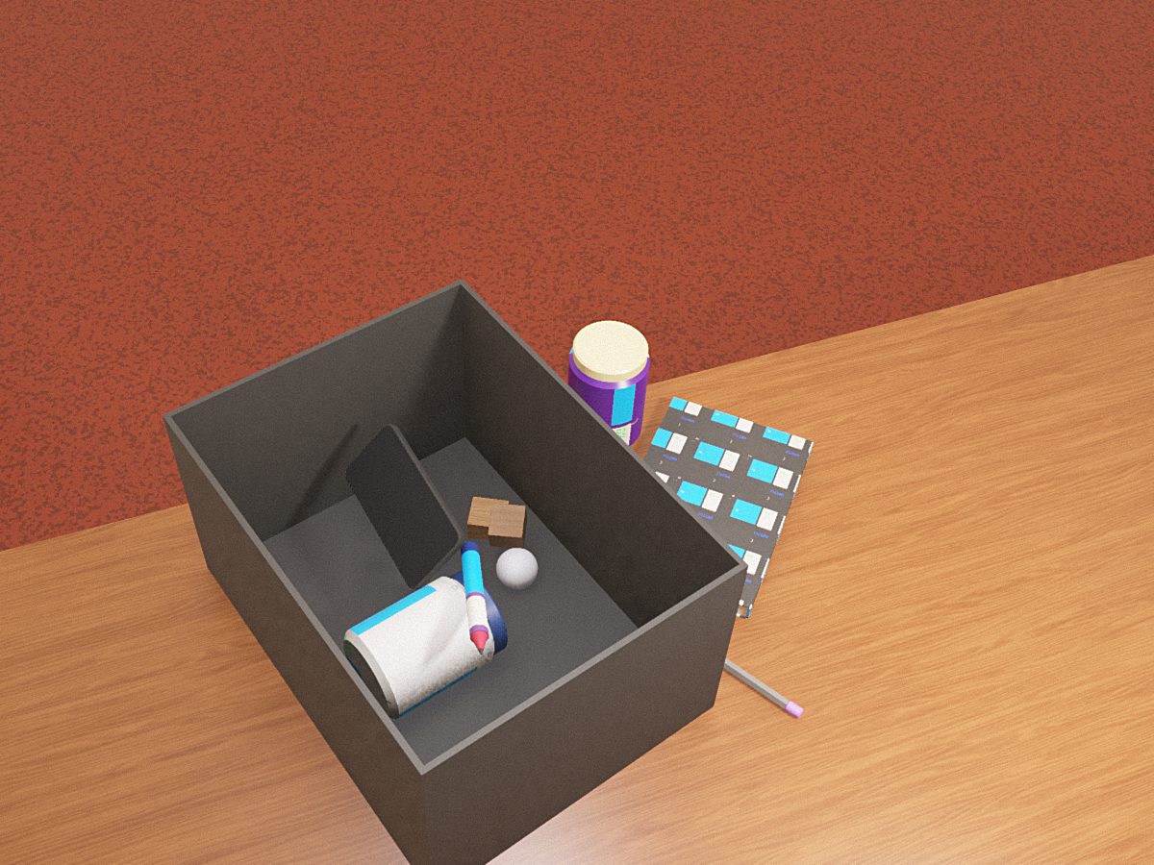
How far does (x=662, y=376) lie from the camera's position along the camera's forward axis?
2.29 metres

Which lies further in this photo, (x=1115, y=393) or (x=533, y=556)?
(x=1115, y=393)

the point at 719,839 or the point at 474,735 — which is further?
the point at 719,839

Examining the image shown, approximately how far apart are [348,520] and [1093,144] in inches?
86.00

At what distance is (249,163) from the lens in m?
2.64

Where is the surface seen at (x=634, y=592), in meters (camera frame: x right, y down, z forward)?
(0.053, 0.147, 1.180)

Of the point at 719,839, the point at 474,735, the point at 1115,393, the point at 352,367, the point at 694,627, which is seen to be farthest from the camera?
the point at 1115,393

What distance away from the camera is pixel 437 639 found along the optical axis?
3.595ft

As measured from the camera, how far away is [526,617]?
121.1 centimetres

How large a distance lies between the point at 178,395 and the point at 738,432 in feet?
3.99

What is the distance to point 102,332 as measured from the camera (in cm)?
230.5

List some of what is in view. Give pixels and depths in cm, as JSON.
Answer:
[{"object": "ball", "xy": [516, 568], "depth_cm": 120.3}, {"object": "marker", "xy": [474, 595], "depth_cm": 109.5}]

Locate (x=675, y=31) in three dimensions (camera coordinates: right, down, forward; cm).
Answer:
(23.5, -95.5, 305.0)

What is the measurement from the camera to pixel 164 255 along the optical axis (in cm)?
244.8

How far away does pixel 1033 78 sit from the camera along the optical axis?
298.5 cm

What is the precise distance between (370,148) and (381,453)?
5.395 feet

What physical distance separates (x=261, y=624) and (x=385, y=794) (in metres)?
0.21

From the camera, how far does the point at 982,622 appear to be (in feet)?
4.05
